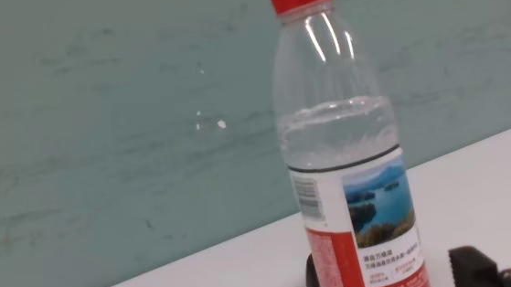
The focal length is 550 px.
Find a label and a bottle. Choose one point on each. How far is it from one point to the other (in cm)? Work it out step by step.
Label: pixel (356, 206), depth ~ 28.8 cm
Bottle: pixel (337, 129), depth ~ 27.9 cm
Gap across the image ~ 4.1 cm
Depth gap = 28.8 - 27.9 = 0.9 cm
Distance = sqrt(gap across the image**2 + depth gap**2) = sqrt(4.1**2 + 0.9**2) = 4.2 cm
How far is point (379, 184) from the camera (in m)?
0.28
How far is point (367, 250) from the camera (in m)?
0.29
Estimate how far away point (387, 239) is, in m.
0.29
